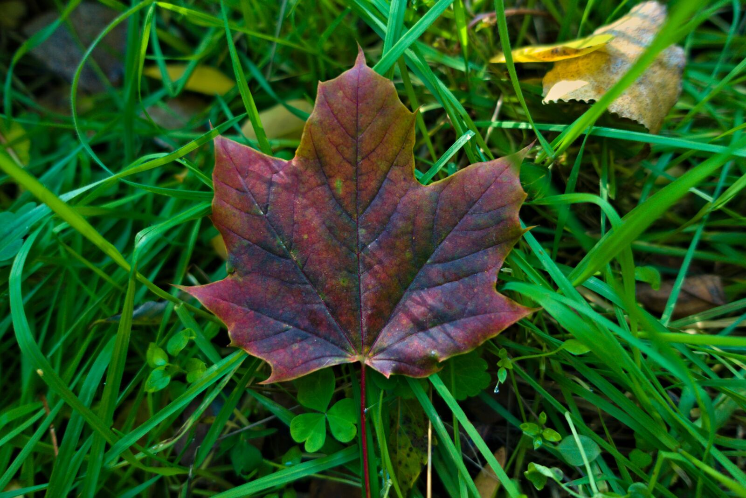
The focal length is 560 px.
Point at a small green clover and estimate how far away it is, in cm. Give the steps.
Location: (322, 416)
Opposite edges: (317, 371), (323, 445)
Size in the image = √((323 − 317)² + (445 − 371)²) = 74 px
Real size ≈ 2.4 cm
Distance = focal length × real size / size in the image = 560 × 2.4 / 74 = 18.2 cm
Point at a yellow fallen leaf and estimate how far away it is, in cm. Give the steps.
Location: (556, 50)
Opposite edges: (489, 60), (613, 37)
Size in the image = √((613 − 489)² + (60 − 37)²) = 126 px
Real size ≈ 4.6 cm
Distance = focal length × real size / size in the image = 560 × 4.6 / 126 = 20.4 cm
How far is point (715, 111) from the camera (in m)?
0.228
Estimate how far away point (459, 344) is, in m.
0.169
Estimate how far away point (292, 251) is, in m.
0.175
